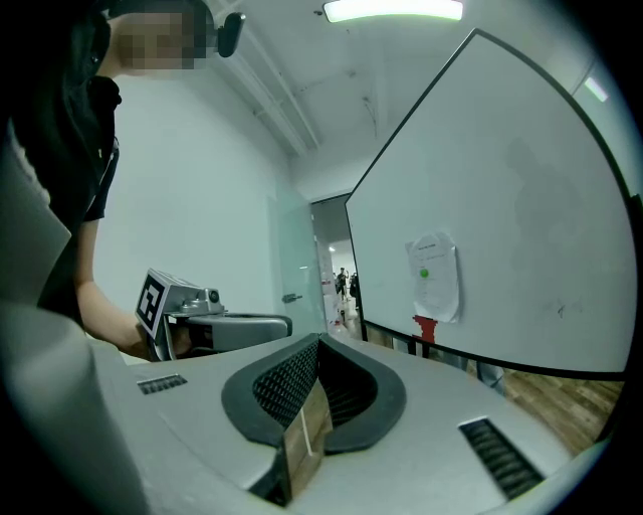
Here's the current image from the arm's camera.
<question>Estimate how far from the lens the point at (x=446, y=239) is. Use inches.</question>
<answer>15.3</answer>
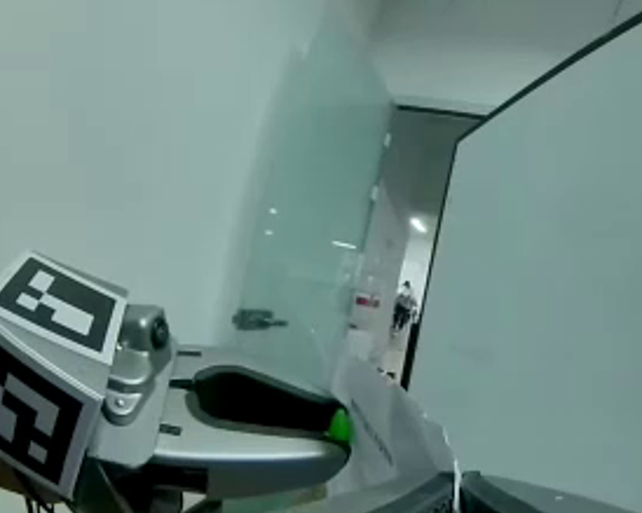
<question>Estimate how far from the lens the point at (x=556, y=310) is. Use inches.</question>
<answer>15.9</answer>
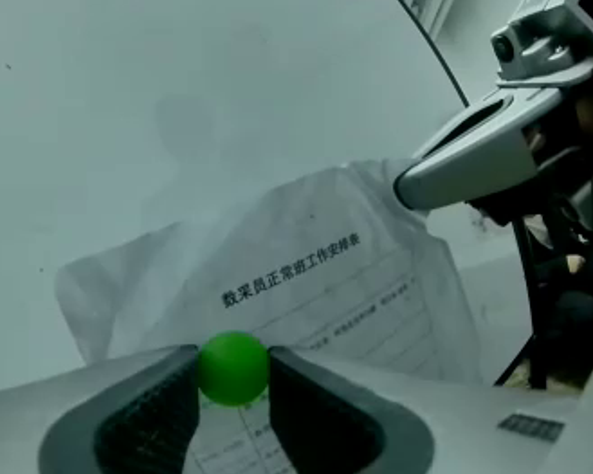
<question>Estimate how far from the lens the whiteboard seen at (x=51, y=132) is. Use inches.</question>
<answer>7.0</answer>
